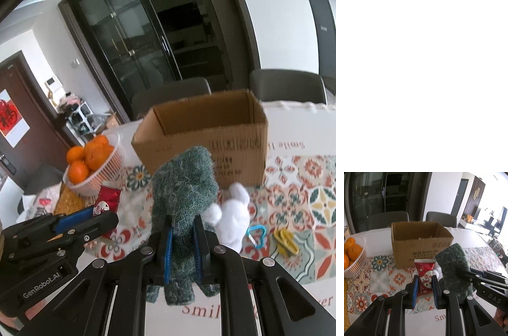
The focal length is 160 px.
1. Tell me how far into the scene the red packet at pixel [108, 201] sits, measured from the camera. [metres]
0.141 metres
2. Camera-to-point at [205, 72] range in metres?
2.717 metres
3. camera to the box at pixel [205, 137] distance pls
[metres]
0.232 metres
4. Between the point at [185, 277] and the point at [295, 130], what's closest to the camera?
the point at [185, 277]
